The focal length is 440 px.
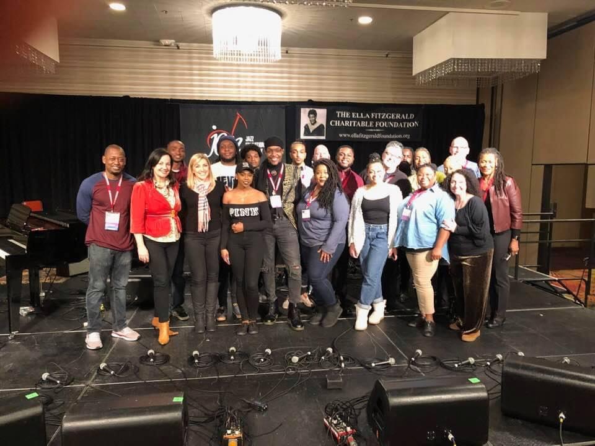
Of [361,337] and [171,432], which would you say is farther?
[361,337]

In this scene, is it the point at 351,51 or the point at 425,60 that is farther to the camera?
the point at 351,51

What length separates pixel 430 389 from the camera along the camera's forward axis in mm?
2018

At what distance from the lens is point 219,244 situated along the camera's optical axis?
3346 millimetres

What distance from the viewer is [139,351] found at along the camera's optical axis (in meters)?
3.20

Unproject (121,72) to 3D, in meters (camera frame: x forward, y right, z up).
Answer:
(6.41, -2.59, 2.22)

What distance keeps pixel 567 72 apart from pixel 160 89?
5.63m

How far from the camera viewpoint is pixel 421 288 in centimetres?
340

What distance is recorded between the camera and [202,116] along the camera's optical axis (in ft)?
21.6

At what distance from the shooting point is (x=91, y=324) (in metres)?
3.26

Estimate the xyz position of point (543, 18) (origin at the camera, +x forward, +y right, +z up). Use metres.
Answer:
(4.98, 2.81, 2.34)

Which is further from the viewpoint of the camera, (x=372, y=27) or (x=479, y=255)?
(x=372, y=27)

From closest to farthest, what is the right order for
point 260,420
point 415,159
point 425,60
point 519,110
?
point 260,420
point 415,159
point 425,60
point 519,110

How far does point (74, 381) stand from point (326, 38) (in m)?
5.21

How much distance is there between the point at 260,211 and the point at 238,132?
3.64 metres

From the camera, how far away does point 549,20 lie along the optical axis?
5.32m

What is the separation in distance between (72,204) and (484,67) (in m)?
5.86

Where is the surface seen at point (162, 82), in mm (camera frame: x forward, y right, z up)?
(6520, -2025, 2099)

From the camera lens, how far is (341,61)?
22.5 feet

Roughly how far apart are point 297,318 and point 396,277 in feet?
3.58

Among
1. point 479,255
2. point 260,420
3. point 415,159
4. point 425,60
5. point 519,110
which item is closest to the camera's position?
point 260,420

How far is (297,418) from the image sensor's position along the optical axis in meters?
2.36

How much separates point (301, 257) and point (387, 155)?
1.20m
